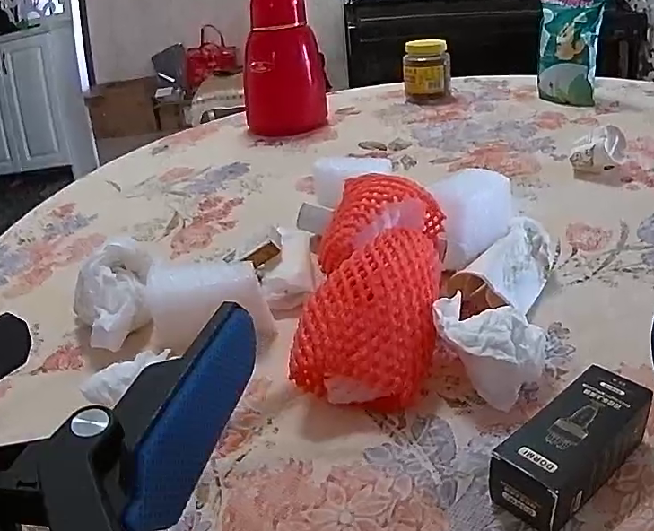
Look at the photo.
Measured point to point, the black box at [571, 450] and point [187, 38] are 4372 millimetres apart.
The scene depth at the black box at [571, 450] is 222 millimetres.
The photo places point [95, 278] at a depth of 372 millimetres.
